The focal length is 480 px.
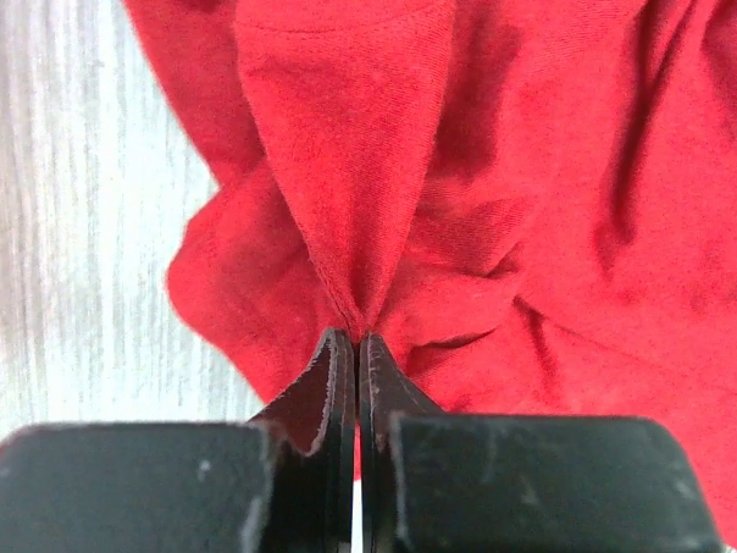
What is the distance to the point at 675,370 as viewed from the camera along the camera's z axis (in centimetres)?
20.6

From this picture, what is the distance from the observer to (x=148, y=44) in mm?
188

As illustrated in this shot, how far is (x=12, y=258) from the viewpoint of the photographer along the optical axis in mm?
237

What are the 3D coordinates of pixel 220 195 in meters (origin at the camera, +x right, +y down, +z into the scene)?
(-0.065, -0.035, 0.208)

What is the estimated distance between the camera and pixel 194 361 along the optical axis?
0.790 feet

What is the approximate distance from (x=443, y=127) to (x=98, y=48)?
0.151 m

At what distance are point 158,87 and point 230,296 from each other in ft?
0.310

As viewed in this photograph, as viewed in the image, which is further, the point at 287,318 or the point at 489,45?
the point at 287,318

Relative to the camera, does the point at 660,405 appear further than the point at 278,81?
Yes

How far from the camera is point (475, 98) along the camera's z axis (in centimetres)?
17.1

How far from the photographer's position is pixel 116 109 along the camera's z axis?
8.24 inches

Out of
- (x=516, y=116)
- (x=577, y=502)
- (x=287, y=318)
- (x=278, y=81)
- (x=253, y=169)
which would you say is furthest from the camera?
(x=287, y=318)

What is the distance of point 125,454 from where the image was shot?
0.033 meters

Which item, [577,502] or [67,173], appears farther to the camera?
[67,173]

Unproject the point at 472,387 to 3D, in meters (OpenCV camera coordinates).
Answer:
(0.046, 0.049, 0.211)

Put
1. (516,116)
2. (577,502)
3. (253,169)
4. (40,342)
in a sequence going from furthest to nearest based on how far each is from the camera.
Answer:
(40,342), (253,169), (516,116), (577,502)

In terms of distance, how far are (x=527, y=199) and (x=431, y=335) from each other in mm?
65

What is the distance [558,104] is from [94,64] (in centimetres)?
19.2

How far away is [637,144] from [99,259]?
243mm

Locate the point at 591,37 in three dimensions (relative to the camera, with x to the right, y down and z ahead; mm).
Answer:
(77, -83, 166)

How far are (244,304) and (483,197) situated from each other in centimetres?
11.5

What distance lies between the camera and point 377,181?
0.153 m

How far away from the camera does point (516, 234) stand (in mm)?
185
